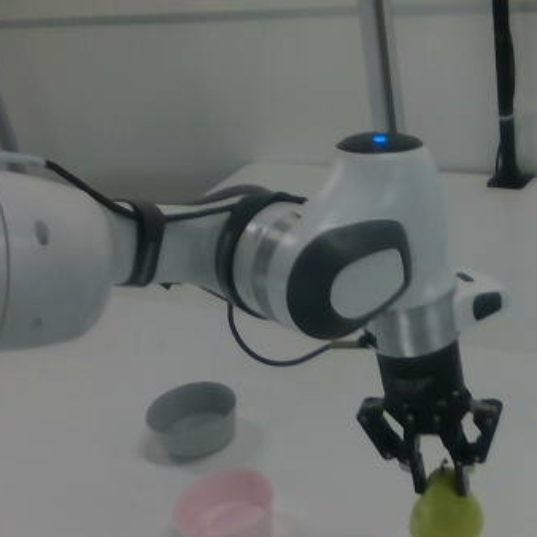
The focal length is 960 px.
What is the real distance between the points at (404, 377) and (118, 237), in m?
0.272
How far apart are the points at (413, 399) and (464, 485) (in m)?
0.129
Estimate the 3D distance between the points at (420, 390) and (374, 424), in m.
0.087
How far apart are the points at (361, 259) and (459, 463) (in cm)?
27.3
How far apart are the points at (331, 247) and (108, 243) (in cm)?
17.1
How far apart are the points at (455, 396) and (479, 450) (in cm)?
6.1
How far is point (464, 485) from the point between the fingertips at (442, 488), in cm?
2.8
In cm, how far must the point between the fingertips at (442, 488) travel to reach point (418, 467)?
3.4
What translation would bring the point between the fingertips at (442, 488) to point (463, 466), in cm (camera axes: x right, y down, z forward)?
1.7, -2.5, -4.0
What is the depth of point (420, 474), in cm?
94.4
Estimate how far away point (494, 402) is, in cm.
88.1
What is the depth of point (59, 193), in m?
0.581
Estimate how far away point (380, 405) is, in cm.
90.6
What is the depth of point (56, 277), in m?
0.562
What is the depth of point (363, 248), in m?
0.712
